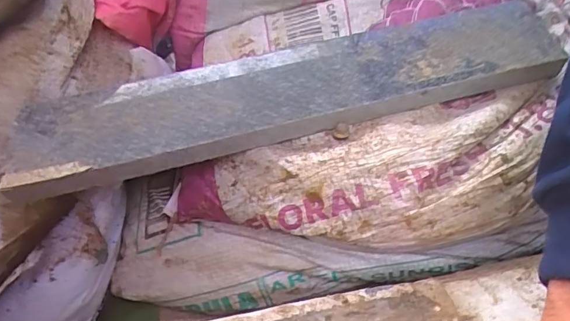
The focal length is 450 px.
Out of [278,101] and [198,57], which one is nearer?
[278,101]

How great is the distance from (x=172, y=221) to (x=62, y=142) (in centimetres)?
9.5

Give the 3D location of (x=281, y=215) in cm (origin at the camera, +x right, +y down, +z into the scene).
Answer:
(-0.2, 3.5, 28.8)

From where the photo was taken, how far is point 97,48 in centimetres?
36.4

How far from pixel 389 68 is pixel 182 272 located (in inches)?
8.14

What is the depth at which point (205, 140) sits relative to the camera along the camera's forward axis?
0.290m

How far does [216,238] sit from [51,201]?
118 millimetres

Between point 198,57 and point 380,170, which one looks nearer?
point 380,170

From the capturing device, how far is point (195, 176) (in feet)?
1.066

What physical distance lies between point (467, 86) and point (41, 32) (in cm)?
33.2

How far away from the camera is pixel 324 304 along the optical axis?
25.6 cm

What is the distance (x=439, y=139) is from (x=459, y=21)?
0.369ft

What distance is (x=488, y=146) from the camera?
0.970 feet

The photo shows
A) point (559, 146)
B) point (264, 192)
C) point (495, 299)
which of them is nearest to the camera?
point (559, 146)

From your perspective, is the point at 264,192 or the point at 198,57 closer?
the point at 264,192

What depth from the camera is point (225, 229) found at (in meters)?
0.326

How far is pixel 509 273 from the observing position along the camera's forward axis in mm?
267

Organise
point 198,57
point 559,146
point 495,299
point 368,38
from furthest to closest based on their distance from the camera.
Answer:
point 198,57 → point 368,38 → point 495,299 → point 559,146

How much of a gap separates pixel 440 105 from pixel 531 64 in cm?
6.6

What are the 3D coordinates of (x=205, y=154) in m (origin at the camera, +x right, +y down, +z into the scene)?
(-0.053, -0.004, 0.296)

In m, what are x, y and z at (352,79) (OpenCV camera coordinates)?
(0.047, -0.056, 0.311)

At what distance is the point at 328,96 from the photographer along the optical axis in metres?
0.305

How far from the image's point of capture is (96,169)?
0.924 feet
